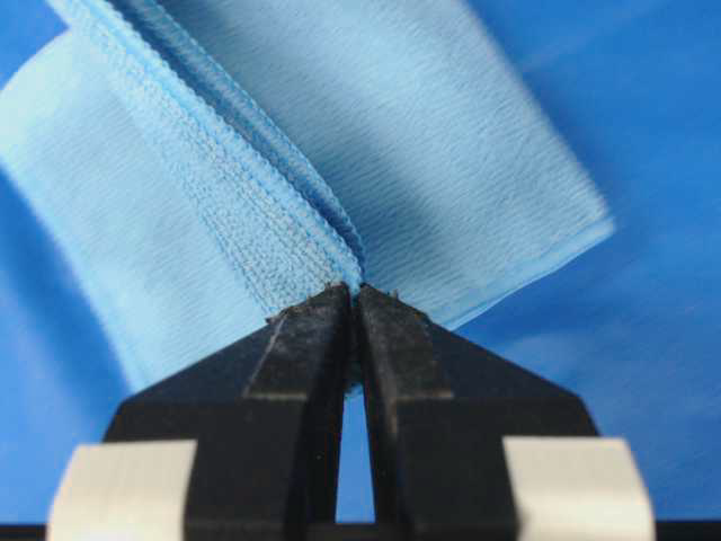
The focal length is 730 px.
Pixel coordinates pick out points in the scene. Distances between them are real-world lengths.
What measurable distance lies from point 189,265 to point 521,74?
0.109m

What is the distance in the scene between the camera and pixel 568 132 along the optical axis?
20.8cm

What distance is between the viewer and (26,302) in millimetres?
218

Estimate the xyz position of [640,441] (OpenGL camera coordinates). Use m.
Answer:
(0.083, -0.047, -0.213)

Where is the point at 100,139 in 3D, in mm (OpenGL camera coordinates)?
(-74, 41, -214)

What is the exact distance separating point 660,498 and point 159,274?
159 millimetres

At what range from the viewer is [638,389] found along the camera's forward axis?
211mm

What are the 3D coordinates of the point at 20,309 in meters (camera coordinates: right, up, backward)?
(-0.100, -0.008, -0.218)

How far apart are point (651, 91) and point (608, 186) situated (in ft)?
0.095

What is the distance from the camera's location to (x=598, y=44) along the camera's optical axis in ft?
0.680

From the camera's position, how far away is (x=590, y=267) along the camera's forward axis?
0.209 m

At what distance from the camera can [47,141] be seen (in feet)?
0.704

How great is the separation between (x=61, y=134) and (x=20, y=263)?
0.040m

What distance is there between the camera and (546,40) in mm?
207

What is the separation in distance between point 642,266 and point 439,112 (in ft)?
0.239

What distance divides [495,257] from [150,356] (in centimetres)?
10.3

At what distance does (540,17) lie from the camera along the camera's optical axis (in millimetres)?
208

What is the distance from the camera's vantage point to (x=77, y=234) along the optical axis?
8.46 inches
